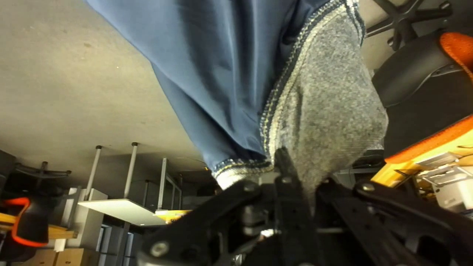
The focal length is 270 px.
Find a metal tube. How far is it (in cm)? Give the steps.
Position in the image: (135, 143)
Edges: (126, 198), (135, 142)
Apparent span = √((135 - 126)² + (198 - 142)²) = 57 px
Actual span ≈ 69.6 cm
Depth = focal length · actual span / apparent span = 270 · 69.6 / 57 = 329.7 cm
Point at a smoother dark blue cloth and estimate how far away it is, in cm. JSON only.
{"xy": [214, 43], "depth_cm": 21.8}
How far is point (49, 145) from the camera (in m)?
3.413
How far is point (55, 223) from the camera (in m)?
4.284
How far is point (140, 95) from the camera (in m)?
2.538
